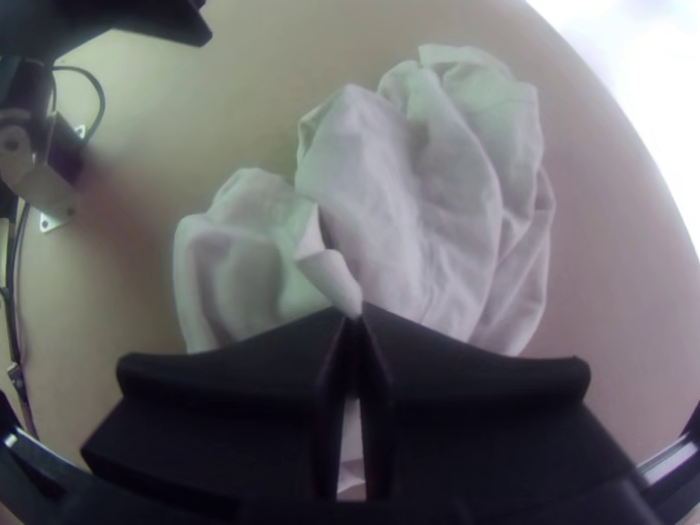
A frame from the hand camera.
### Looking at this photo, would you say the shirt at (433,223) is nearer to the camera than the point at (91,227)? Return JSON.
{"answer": true}

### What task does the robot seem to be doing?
Handling laundry, perhaps folding or straightening it

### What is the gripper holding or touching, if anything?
A pinched fold of pale fabric

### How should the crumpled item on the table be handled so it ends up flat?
Grip an edge, lift and spread it gently

